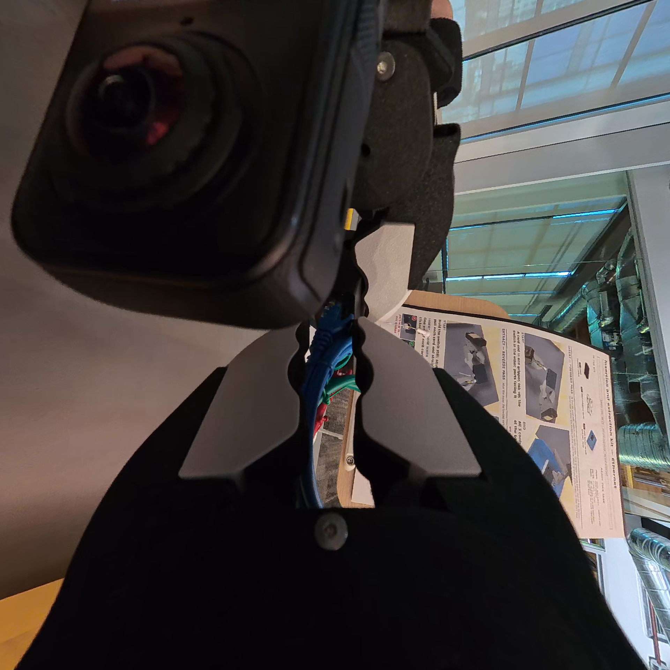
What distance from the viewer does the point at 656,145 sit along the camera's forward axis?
94.65 inches

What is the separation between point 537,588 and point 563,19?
134.08 inches

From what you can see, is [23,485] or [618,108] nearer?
[23,485]

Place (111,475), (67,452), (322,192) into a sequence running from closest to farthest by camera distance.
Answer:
(322,192), (67,452), (111,475)

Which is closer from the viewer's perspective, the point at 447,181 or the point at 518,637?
the point at 518,637

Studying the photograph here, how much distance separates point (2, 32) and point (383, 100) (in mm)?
262

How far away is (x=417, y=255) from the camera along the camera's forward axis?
0.127 meters

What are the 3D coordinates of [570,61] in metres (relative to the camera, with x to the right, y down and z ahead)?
(1.847, -2.146, 2.209)

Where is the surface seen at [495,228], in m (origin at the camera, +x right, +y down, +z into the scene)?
(2.327, -1.544, 4.071)

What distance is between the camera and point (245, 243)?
0.032 m

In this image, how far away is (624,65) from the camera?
2181mm

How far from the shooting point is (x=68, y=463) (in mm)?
208

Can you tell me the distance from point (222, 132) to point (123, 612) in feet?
0.222

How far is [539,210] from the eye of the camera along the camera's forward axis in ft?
11.978

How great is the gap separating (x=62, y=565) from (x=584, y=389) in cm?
64.6

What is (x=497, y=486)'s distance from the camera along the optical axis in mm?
61

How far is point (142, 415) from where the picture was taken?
0.257 metres

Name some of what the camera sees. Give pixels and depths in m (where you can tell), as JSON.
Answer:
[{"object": "light wooden table", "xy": [453, 300], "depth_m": 0.447}, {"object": "printed instruction sheet", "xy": [526, 399], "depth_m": 0.407}, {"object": "red cord", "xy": [321, 417]}]
